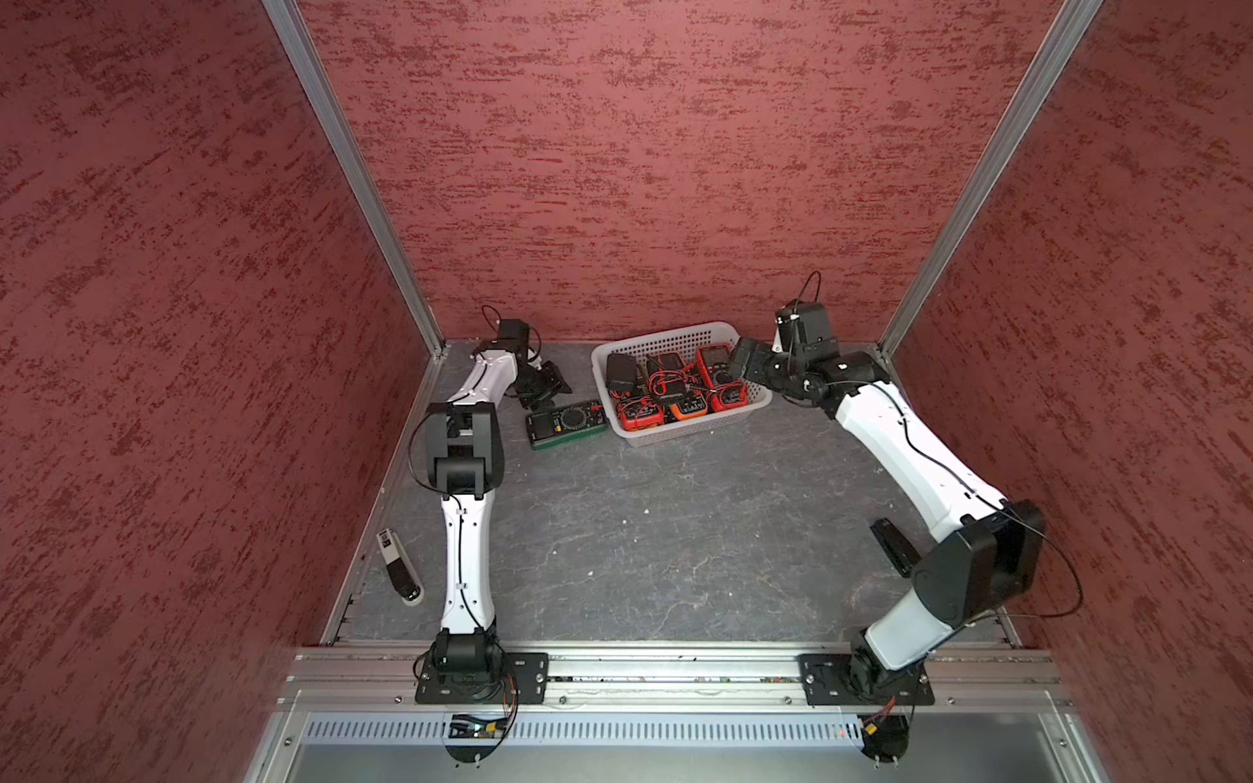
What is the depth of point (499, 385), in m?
0.762
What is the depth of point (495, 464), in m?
0.669
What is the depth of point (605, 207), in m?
0.965
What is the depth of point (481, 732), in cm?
72.3
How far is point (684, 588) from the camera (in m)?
0.851
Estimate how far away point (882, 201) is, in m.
0.965
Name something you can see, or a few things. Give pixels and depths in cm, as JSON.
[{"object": "red clamp meter", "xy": [727, 389], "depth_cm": 101.7}, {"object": "black small device", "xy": [620, 371], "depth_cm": 106.1}, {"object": "small black multimeter", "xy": [667, 375], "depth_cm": 96.9}, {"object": "aluminium front rail", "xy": [577, 675], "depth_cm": 76.9}, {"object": "grey white handheld device", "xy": [409, 587], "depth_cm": 79.7}]
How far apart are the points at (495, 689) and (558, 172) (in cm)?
90.3
